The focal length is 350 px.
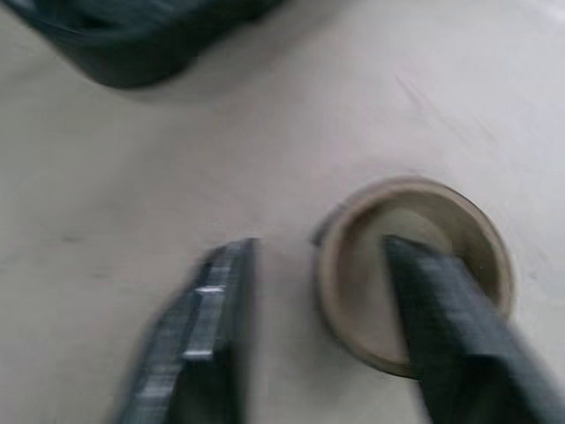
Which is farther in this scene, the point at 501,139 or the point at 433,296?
the point at 501,139

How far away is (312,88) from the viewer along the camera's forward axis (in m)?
0.121

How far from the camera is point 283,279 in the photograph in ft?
0.335

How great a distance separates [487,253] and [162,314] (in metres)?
0.092

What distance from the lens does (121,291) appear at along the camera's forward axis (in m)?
0.101

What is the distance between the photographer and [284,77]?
0.121 metres

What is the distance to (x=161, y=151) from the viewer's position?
11.3cm

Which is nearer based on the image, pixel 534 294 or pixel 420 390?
pixel 420 390

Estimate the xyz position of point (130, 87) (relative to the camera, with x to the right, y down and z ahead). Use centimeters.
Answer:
(-5.1, -4.2, 11.8)

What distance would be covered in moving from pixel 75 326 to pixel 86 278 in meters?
0.014

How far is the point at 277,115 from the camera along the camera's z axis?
4.63 inches

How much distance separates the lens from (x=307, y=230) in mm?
106

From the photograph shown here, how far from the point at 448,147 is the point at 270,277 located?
0.073m

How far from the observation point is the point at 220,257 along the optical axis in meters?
0.079

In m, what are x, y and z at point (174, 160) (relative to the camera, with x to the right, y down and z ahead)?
(-0.034, -0.017, 0.113)

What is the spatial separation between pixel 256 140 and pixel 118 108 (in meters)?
0.049

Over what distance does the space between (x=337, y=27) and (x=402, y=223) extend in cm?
7.6

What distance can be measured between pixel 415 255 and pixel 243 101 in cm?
7.6

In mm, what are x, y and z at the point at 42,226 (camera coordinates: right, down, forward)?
(-73, 4, 107)

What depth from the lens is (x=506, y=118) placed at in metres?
0.119

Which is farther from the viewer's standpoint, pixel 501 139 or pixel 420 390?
pixel 501 139

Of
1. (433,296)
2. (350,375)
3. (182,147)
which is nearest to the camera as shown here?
(433,296)

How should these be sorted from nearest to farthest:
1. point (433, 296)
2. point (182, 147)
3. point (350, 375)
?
point (433, 296)
point (350, 375)
point (182, 147)
